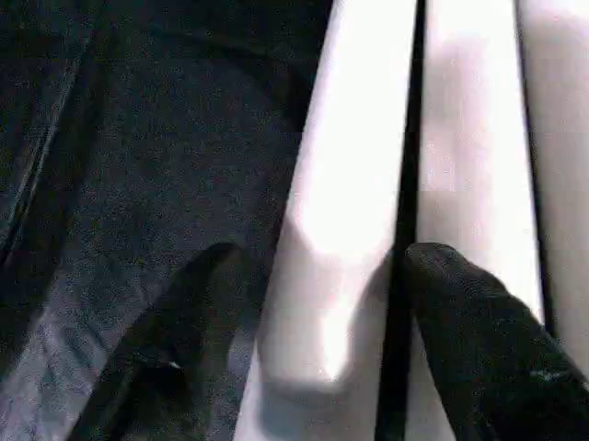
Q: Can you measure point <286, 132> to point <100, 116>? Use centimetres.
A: 8.5 centimetres
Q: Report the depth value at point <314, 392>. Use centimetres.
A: 8.4 centimetres
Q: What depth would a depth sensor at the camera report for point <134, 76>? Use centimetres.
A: 17.2 centimetres
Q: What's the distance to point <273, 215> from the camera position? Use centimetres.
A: 15.5 centimetres
